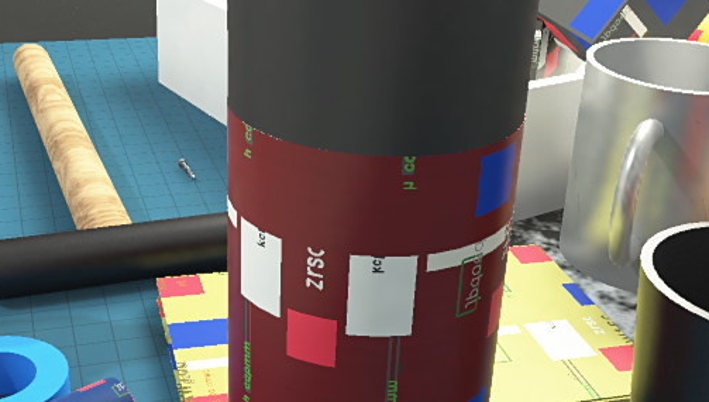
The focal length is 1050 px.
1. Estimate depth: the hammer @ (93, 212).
493 mm.
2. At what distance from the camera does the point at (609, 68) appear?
Roughly 530 mm.
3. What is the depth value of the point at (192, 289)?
458 mm, roughly.
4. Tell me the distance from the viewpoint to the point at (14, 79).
740 mm, roughly.
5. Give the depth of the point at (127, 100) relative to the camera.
I'd say 711 mm.
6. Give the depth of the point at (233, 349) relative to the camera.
284 mm, roughly.
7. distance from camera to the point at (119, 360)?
That's 424 mm.
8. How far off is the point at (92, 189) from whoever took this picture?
Around 514 mm.
